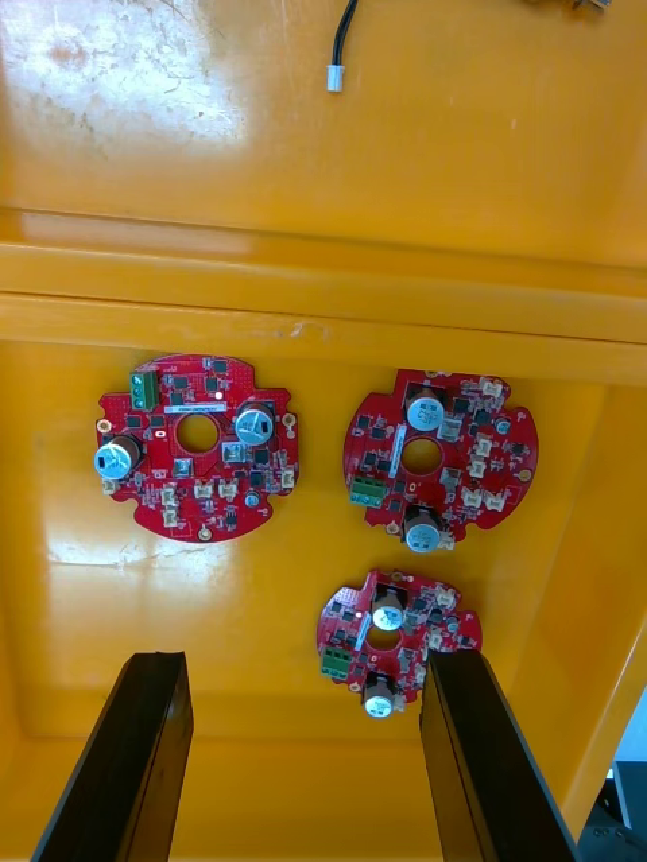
Question: Is it left or right that the green terminal block near [144, 391] needs to move in order to be horizontally centred in the image?
Answer: right

Question: How do I get the green terminal block near [144, 391] to the location of the round red circuit board near [229, 489]? Answer in camera directions: left/right, up/down, forward/back.
Answer: 1.3 inches to the right, 1.8 inches down and 0.7 inches forward

Question: Is the green terminal block near [144, 391] narrow enough to fit between fingers that open to 1.1 inches? (Y/N)
Answer: Y

